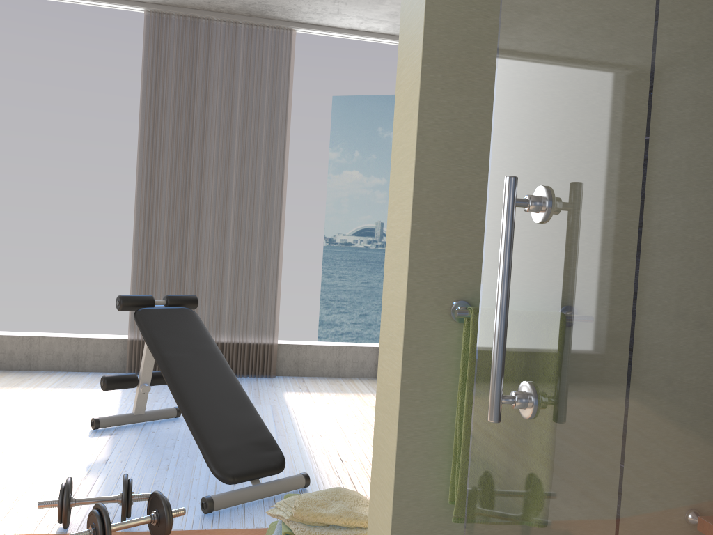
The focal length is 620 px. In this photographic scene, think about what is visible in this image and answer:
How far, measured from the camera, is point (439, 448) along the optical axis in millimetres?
1255

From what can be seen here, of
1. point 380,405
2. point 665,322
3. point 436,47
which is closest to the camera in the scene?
point 665,322

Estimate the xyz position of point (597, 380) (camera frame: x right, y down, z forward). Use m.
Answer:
(0.24, 0.11, 0.62)

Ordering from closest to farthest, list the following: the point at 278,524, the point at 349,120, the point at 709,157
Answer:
1. the point at 709,157
2. the point at 278,524
3. the point at 349,120

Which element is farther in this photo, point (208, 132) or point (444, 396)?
point (208, 132)

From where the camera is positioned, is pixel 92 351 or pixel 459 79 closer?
pixel 459 79

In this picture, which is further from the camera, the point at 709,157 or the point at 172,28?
the point at 172,28

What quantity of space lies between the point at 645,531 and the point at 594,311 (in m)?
0.21

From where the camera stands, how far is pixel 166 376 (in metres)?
2.84

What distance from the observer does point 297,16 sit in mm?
4618

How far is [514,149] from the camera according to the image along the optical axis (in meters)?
0.84

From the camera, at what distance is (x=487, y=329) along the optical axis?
895 mm

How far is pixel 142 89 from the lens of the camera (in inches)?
181

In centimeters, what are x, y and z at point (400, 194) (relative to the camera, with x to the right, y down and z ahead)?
(9, -16, 132)

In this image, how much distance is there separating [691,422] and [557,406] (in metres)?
0.21

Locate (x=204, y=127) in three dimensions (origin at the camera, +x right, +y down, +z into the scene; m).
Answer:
(-1.16, -1.06, 4.70)

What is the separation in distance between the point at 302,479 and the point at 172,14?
11.8ft

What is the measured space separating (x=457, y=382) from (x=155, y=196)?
3895mm

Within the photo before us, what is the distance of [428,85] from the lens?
122cm

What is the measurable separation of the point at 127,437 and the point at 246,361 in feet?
5.35

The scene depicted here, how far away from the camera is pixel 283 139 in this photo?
482 cm

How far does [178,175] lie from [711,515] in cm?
459

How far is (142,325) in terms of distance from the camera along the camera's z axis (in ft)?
10.1
